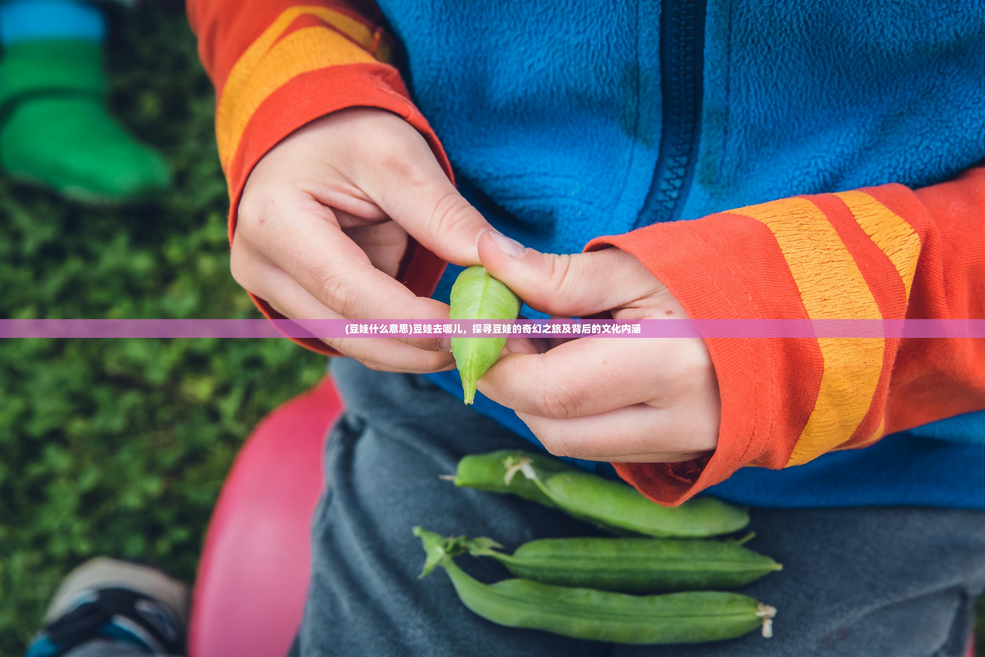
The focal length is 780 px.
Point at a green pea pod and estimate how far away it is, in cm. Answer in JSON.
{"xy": [600, 607], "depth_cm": 18.9}
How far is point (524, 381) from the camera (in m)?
0.147
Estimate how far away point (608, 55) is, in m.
0.178
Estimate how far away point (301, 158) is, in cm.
17.1
